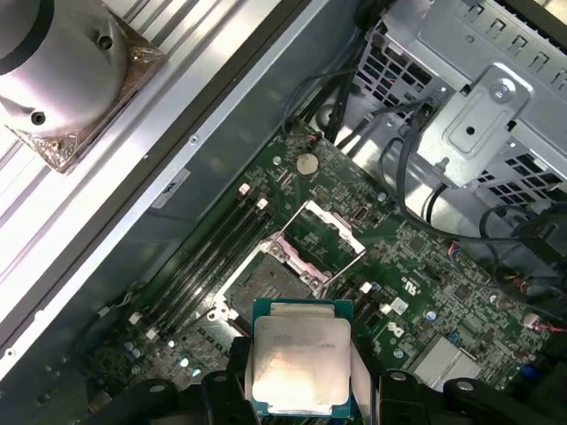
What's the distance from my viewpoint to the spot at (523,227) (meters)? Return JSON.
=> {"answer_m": 0.263}
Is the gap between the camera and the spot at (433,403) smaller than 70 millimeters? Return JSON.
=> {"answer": false}
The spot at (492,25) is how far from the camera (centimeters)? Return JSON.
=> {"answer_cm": 24.4}
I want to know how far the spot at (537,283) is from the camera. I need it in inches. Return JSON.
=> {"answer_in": 11.8}
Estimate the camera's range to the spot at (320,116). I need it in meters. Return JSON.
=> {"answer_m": 0.342}
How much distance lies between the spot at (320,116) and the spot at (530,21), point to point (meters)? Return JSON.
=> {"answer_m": 0.173}
